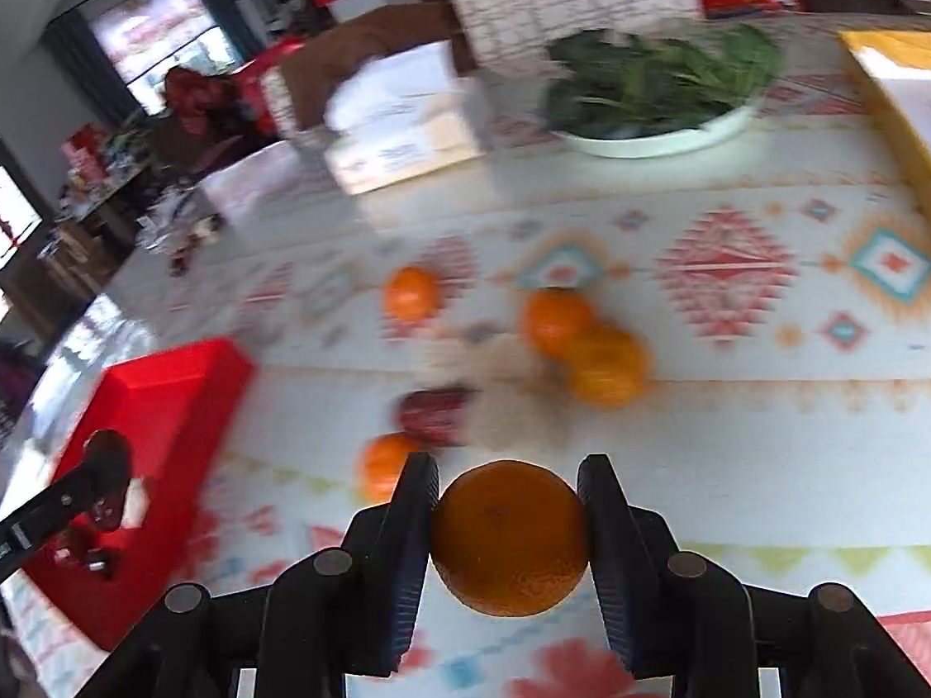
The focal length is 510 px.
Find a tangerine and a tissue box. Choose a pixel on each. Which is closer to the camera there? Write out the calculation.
Tangerine: at (411, 296), depth ≈ 28.6 cm
Tissue box: at (375, 154), depth ≈ 42.7 cm
Comparison: 28.6 < 42.7
Answer: tangerine
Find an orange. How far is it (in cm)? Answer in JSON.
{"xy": [508, 523], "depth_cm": 9.8}
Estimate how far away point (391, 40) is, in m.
0.83
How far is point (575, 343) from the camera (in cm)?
20.9
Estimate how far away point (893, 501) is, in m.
0.14
